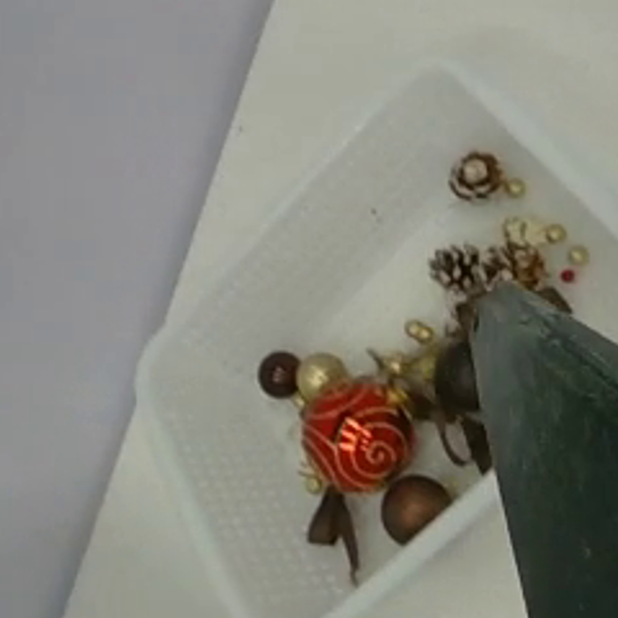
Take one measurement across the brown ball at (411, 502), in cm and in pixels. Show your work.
Actual size ≈ 4.3 cm
Endpoints: (387, 527), (434, 480)
Size in pixels = √((434 − 387)² + (527 − 480)²) = 66 px
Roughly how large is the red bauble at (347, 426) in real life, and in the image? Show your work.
Actual size ≈ 7.0 cm
Endpoints: (320, 395), (391, 477)
Size in pixels = √((391 − 320)² + (477 − 395)²) = 108 px
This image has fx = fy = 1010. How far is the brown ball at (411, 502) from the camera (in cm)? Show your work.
Depth = focal length × actual size ÷ size in pixels = 1010 × 4.3 ÷ 66 = 65.8 cm
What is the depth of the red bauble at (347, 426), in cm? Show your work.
Depth = focal length × actual size ÷ size in pixels = 1010 × 7.0 ÷ 108 = 65.5 cm
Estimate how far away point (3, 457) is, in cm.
84.7
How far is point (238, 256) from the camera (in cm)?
74.8
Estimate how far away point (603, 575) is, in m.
0.10
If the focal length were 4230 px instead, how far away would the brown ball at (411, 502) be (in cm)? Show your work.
Depth = focal length × actual size ÷ size in pixels = 4230 × 4.3 ÷ 66 = 275.6 cm
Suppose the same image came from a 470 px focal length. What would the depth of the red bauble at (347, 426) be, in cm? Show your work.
Depth = focal length × actual size ÷ size in pixels = 470 × 7.0 ÷ 108 = 30.5 cm
